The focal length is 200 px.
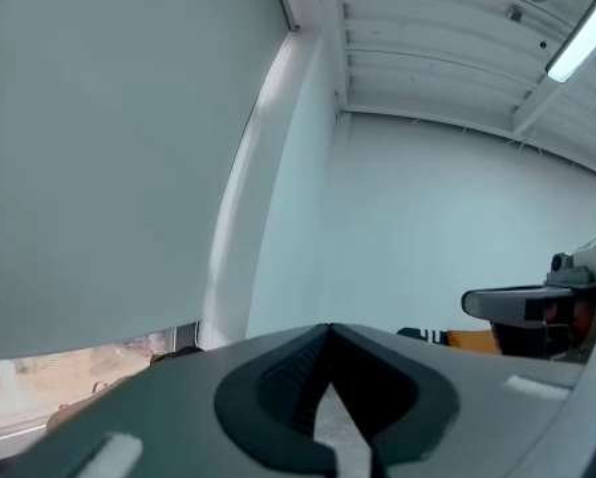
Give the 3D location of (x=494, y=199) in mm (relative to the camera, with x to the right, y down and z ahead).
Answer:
(1880, -366, 1356)

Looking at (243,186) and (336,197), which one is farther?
(336,197)

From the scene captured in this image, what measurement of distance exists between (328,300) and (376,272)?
19.05 inches

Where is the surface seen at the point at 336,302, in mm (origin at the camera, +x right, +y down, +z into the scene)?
(325, 555, 1688)

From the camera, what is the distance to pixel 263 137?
873mm

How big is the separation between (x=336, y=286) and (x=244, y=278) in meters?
1.08

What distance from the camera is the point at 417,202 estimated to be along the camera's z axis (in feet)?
5.19

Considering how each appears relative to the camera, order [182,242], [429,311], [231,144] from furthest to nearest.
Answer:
[429,311]
[231,144]
[182,242]

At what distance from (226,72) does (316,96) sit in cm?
66.0

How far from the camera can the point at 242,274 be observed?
2.669ft

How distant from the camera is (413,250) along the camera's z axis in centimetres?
155.5

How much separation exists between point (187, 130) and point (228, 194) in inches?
12.81

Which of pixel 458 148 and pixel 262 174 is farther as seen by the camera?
pixel 458 148

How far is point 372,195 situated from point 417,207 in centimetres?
43.1

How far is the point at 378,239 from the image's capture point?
5.405 feet

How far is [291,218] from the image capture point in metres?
1.08

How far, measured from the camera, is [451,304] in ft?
4.63

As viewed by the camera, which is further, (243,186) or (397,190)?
(397,190)

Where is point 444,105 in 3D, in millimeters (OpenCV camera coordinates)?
(1445, -1377, 1453)

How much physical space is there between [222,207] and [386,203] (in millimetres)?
1392

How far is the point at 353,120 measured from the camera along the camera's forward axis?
6.055 feet

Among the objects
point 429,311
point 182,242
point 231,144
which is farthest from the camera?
point 429,311

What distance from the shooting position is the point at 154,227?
22.18 inches
